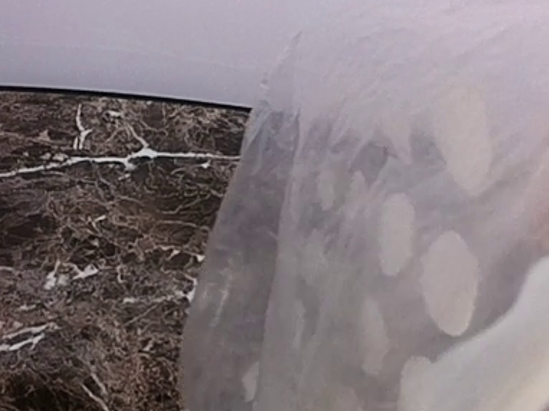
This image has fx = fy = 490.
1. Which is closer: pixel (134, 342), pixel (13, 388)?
pixel (13, 388)
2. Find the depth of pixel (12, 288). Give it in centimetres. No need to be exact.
33 centimetres
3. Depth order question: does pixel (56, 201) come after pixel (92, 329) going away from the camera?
yes
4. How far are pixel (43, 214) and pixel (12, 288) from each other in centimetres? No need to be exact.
8 centimetres
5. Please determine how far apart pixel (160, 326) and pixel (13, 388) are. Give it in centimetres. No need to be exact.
12 centimetres
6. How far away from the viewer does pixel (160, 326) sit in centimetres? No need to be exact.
35 centimetres
